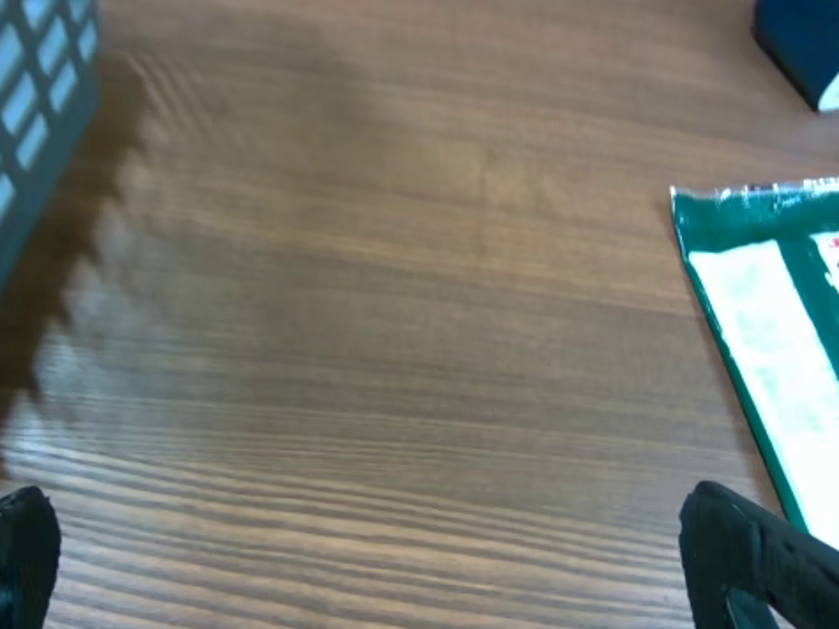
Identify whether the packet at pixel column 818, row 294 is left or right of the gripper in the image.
right
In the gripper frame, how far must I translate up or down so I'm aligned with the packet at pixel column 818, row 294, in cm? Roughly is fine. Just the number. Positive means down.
6
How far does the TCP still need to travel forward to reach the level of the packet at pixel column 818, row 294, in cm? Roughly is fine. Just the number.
23
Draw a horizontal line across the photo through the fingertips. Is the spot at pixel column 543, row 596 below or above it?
below
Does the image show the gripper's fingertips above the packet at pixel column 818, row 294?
no
